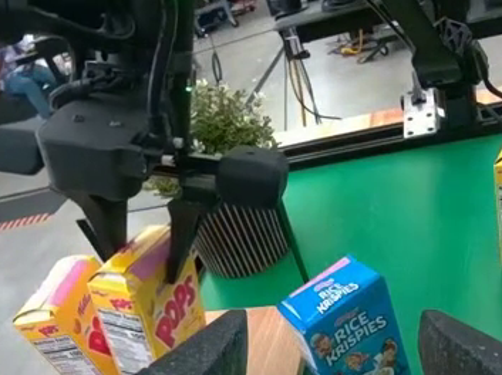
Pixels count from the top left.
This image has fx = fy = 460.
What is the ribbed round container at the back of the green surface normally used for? It is normally used for holding a growing plant.
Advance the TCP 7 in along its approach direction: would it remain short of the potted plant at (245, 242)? Yes.
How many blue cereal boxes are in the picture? There is one blue cereal box.
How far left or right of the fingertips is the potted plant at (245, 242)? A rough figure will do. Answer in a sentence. The left-right offset of the potted plant at (245, 242) with respect to the end effector is 3 in to the left.
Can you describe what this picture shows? A black robot gripper holds a yellow Corn Pops box near another yellow box, with a blue Rice Krispies box and a potted plant by a green surface in a workshop-like room.
